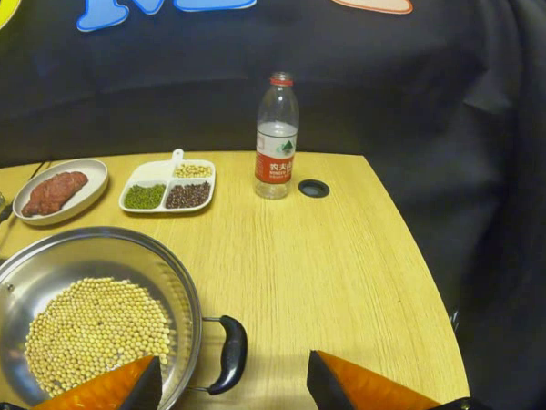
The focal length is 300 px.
point (216, 79) or the steel pot located at (21, 282) nearer to camera
(A) point (216, 79) (B) the steel pot located at (21, 282)
B
How far is point (328, 172) from me, looking through this camera?
(A) 14.7 inches (B) 22.9 inches
B
Is point (447, 352) nearer the camera than point (456, 248) is?
(A) No (B) Yes
B
what is distance of point (184, 282) to the camera
(A) 10.0 inches (B) 5.7 inches (C) 17.9 inches (D) 31.7 inches
A
Which of point (51, 376) or point (451, 103) is the shorter distance from the camera?
(A) point (51, 376) (B) point (451, 103)
A
what is distance between point (451, 103) and the steel pot located at (21, 282)
(A) 33.2 inches (B) 50.5 inches
A
Estimate the true distance between point (456, 248) and point (51, 376).
(A) 33.4 inches (B) 23.1 inches (C) 69.9 inches (D) 48.3 inches
A
